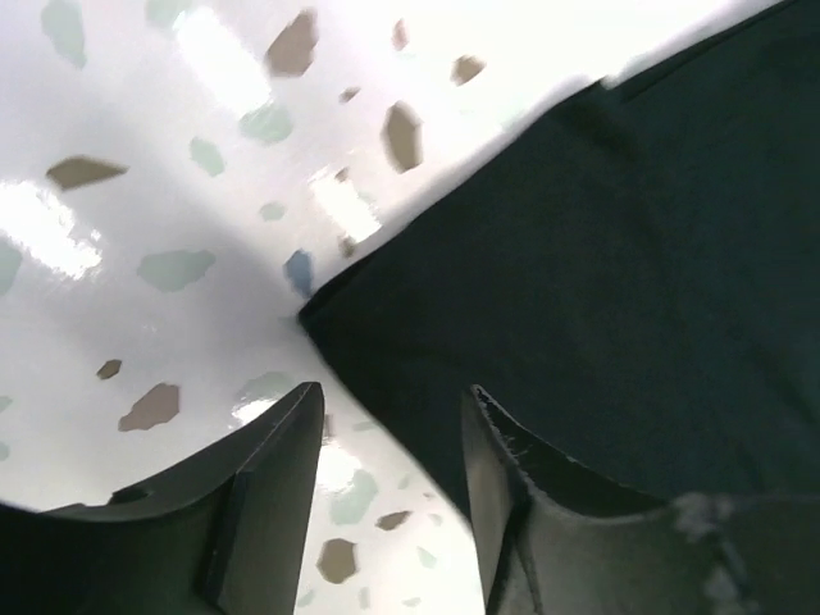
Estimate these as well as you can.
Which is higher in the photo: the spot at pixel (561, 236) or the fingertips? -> The spot at pixel (561, 236) is higher in the photo.
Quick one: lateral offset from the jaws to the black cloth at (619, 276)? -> The left/right gap between the gripper fingers and the black cloth at (619, 276) measures 9 cm to the right.
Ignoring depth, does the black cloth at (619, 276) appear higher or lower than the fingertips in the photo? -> The black cloth at (619, 276) is higher in the photo.
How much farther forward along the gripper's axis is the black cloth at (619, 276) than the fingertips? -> Along the gripper's pointing direction, the black cloth at (619, 276) lies ahead of the fingertips by 7 cm.
